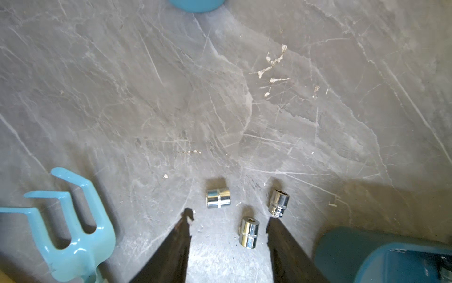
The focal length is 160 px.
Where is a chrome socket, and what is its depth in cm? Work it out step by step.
Pixel: (280, 197)
Opposite edges: (270, 201), (286, 205)
Apparent size = sqrt((286 - 270)**2 + (205 - 201)**2) = 16 px
Real size ~ 1.8 cm
Distance from the camera = focal length * real size / apparent size = 160 * 1.8 / 16 = 18.0 cm
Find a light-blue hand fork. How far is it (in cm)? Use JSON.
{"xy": [74, 261], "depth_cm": 15.4}
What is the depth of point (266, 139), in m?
0.20
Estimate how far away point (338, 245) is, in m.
0.17
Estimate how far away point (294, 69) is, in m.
0.22
